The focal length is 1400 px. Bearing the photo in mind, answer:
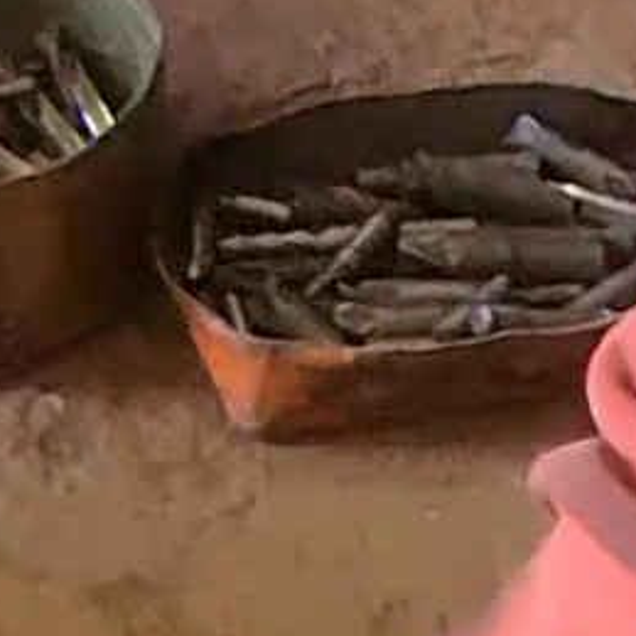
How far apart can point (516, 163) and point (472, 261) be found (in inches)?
2.57

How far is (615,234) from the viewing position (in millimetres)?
577

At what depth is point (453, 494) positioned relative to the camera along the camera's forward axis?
0.488 metres

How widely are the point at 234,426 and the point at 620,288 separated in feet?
0.541

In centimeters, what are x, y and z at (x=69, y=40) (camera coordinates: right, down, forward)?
(-10.1, -11.2, 57.9)

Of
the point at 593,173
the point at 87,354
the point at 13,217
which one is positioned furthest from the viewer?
the point at 593,173

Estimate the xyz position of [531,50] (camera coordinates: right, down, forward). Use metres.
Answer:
(0.104, -0.130, 0.697)

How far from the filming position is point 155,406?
0.508 meters

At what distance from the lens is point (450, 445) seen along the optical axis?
0.501m

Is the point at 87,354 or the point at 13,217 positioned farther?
the point at 87,354

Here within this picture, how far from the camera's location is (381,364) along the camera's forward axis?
483 millimetres

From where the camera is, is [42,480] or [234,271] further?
[234,271]

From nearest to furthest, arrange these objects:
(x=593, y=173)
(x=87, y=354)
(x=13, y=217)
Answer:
(x=13, y=217), (x=87, y=354), (x=593, y=173)

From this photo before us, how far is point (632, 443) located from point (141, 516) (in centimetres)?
21.8

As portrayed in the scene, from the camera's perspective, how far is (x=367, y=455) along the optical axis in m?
0.496

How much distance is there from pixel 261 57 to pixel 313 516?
0.254 m

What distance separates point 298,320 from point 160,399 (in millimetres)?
59

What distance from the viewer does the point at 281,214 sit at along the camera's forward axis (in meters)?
0.556

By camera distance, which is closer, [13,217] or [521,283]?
[13,217]

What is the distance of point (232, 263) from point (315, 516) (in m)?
0.112

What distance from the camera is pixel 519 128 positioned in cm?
59.8

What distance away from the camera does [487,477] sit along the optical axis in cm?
49.2

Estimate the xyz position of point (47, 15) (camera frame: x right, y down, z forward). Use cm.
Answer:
(-11.0, -12.2, 57.9)
